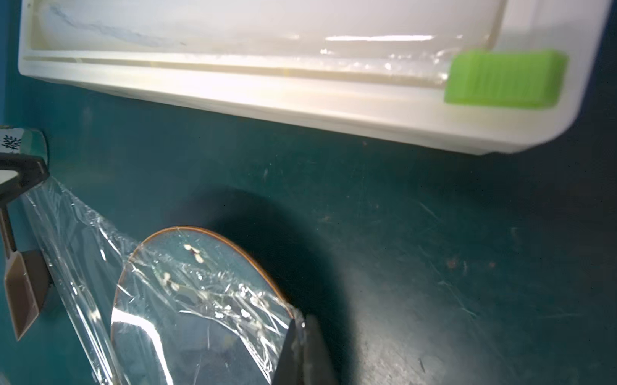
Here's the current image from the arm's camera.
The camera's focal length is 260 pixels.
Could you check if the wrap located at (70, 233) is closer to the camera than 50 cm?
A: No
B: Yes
B

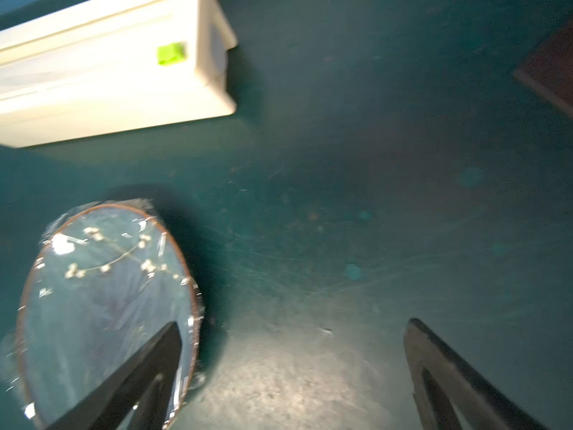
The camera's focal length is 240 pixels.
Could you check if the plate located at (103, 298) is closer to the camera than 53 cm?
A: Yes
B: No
A

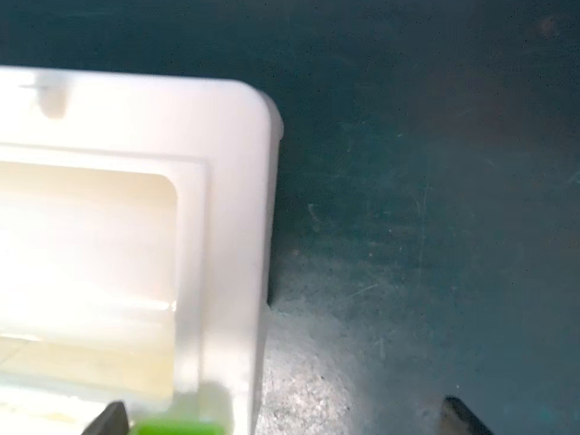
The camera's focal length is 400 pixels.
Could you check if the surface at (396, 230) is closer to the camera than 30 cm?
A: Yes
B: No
A

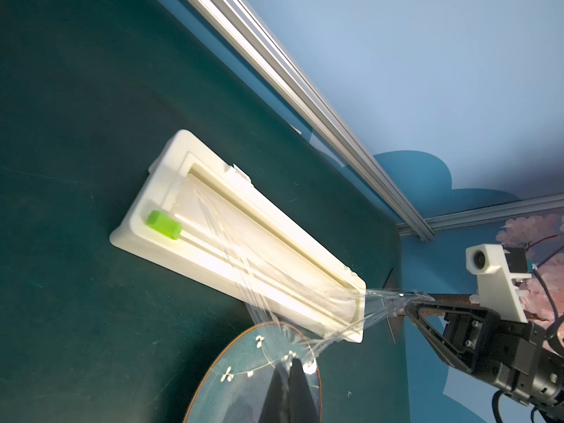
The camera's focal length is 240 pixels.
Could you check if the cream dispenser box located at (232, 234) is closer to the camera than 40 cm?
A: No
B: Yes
B

